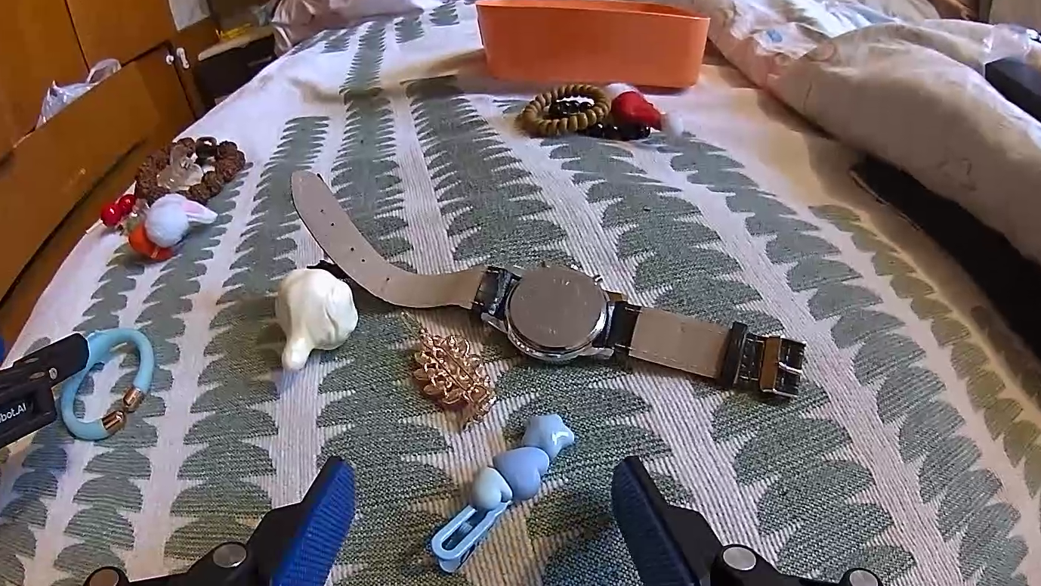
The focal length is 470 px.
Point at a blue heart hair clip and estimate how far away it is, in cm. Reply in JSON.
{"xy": [500, 492], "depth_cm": 12.2}
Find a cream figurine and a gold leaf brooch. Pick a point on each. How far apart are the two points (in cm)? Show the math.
Cream figurine: at (315, 311), depth: about 16.3 cm
Gold leaf brooch: at (451, 379), depth: about 15.8 cm
Offset across the image: about 5.6 cm
Depth offset = 16.3 - 15.8 = 0.5 cm
Straight-line distance = sqrt(offset across the image^2 + depth offset^2) = sqrt(5.6^2 + 0.5^2) = 5.6 cm
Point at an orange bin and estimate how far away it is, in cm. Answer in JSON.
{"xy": [591, 42], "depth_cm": 29.8}
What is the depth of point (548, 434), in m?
0.14
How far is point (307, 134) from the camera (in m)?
0.37
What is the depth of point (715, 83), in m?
0.34
